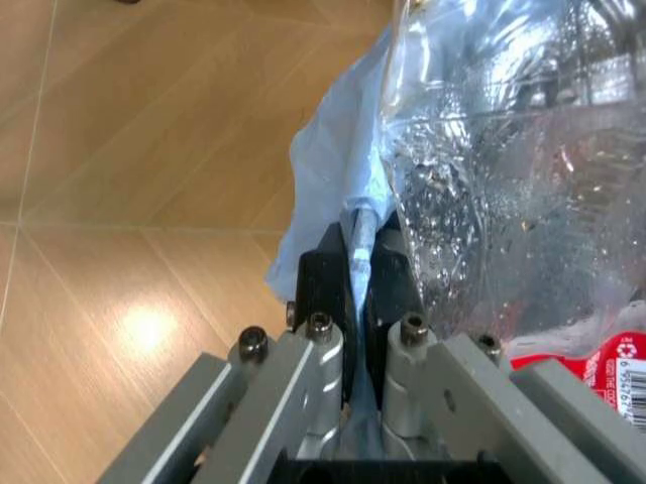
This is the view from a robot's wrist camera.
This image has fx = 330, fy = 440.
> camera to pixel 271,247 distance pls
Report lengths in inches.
25.4
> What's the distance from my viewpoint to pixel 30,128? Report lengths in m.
0.594
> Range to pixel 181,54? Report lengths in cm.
68.6
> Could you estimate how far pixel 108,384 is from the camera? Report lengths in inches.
21.4
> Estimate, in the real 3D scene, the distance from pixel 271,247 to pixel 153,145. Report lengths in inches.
10.8
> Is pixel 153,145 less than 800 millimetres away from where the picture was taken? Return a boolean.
True
